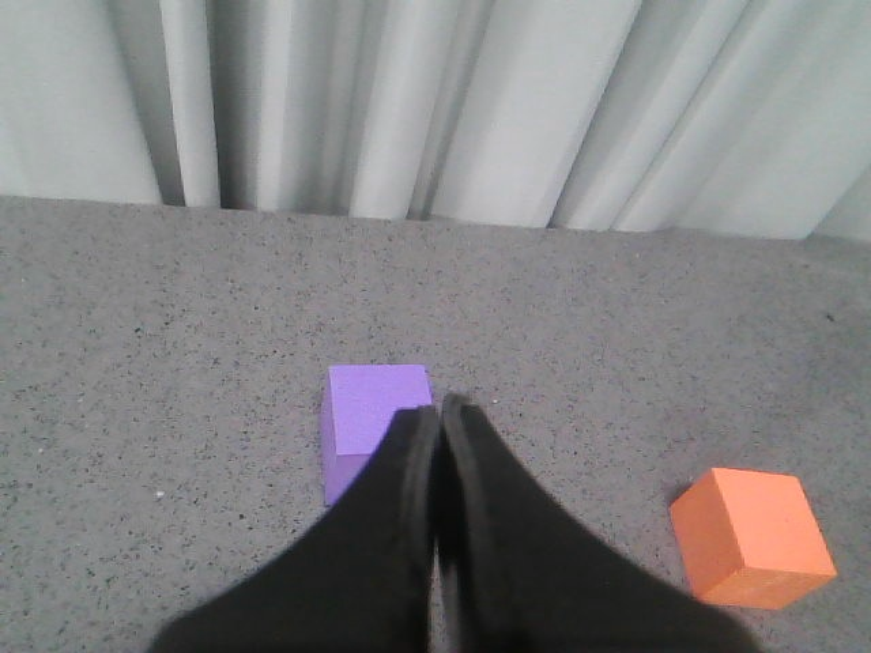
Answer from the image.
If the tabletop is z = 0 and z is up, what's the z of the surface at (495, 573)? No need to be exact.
around 0.32 meters
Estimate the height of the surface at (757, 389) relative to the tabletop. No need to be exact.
around 0.00 meters
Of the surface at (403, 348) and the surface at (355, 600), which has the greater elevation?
the surface at (355, 600)
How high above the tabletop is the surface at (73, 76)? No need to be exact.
around 0.11 meters
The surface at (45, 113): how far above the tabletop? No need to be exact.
around 0.08 meters
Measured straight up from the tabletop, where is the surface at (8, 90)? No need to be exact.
around 0.09 meters
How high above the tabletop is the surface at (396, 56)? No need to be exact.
around 0.15 meters
